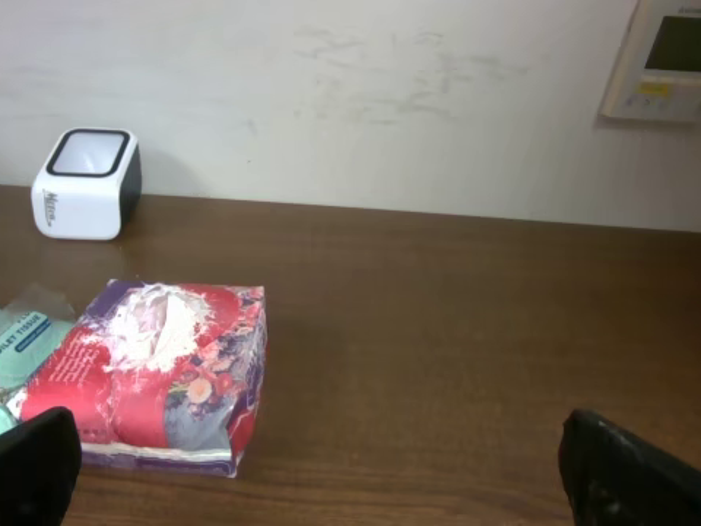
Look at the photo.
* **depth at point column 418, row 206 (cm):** 63.8
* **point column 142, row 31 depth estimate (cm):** 51.6
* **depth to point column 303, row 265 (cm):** 49.2
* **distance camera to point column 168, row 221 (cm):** 55.0
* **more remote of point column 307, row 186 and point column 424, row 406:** point column 307, row 186
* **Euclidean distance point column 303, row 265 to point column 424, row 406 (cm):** 21.0
